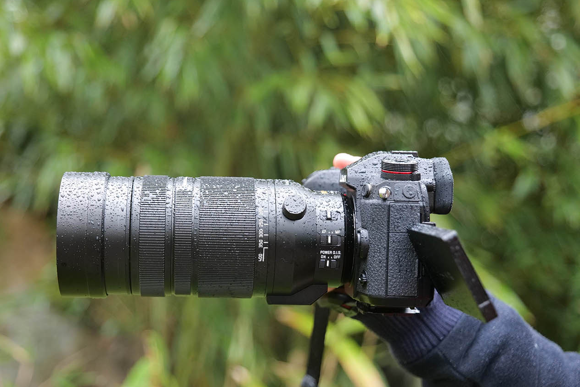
- I need to know: is the ribbed knit cuff over 80 centimetres from the camera? (Y/N)
- N
- Depth reading at the point at (129,252)? I need it in cm. A rough figure will do.
- Looks like 53 centimetres.
- If I'm looking through this camera, how far away is the camera? I need it in cm. A rough figure will do.
- 54 centimetres.
- how far away is the focus ring at (152,236) from the camera in this shot
I need it in cm. A rough figure will do.
- I'd say 53 centimetres.
